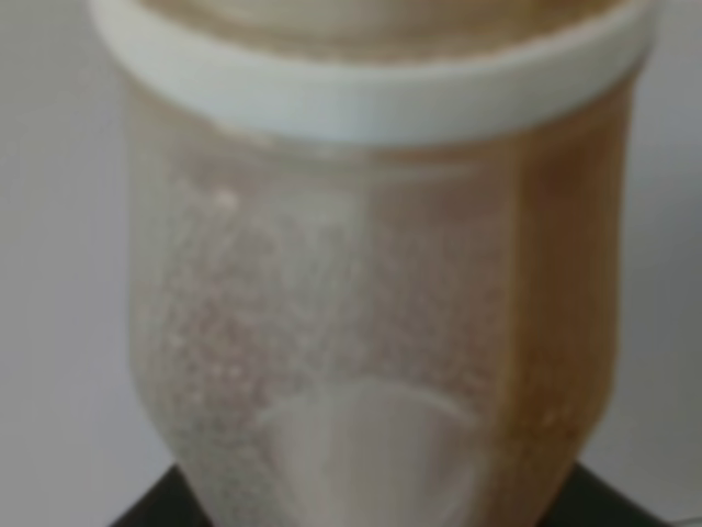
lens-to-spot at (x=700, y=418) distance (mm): 194
